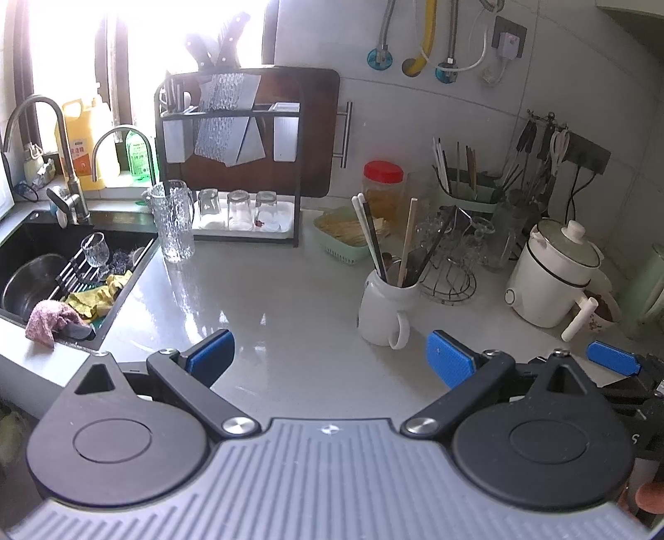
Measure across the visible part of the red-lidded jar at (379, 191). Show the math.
Actual size ≈ 9.6 cm
Opposite edges: (362, 190), (402, 193)
Size in pixels = √((402 − 362)² + (193 − 190)²) = 40 px
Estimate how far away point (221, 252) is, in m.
0.663
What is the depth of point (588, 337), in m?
0.533
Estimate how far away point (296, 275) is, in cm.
63.0
